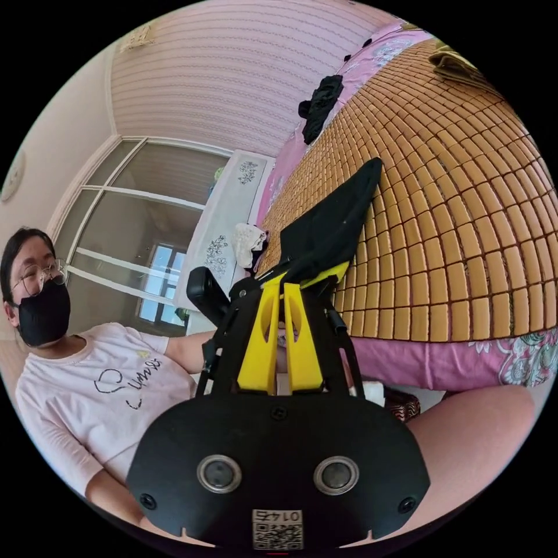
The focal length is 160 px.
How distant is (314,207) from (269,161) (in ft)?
5.174

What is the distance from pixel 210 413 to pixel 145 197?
1875mm

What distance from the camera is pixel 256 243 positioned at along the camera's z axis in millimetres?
797

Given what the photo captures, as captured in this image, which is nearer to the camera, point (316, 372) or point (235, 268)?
point (316, 372)

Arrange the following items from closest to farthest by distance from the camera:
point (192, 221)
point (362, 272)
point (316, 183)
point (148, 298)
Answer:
point (362, 272), point (316, 183), point (148, 298), point (192, 221)

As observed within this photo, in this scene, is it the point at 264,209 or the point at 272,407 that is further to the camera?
the point at 264,209

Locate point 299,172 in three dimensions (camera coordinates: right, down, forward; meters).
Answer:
(0.103, -0.522, 0.654)

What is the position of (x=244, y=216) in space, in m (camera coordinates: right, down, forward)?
(-0.278, -0.584, 1.307)

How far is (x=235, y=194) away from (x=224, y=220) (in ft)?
0.997

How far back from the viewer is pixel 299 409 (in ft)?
0.147

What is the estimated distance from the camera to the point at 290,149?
1.000 m

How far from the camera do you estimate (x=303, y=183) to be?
0.560 metres

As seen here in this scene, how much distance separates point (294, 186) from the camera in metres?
0.644

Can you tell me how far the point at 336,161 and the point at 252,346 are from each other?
0.499 meters

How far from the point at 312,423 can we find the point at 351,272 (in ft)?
0.798

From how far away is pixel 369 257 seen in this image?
219 mm

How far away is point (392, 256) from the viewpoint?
18.1 cm

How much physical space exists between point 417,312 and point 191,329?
1.348 metres

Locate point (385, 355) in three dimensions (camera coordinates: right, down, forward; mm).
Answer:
(131, 85, 163)

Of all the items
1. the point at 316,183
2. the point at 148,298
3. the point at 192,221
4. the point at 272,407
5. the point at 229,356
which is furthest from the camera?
the point at 192,221

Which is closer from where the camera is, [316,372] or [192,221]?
[316,372]

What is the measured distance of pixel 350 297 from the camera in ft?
0.775

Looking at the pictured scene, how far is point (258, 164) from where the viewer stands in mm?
1447
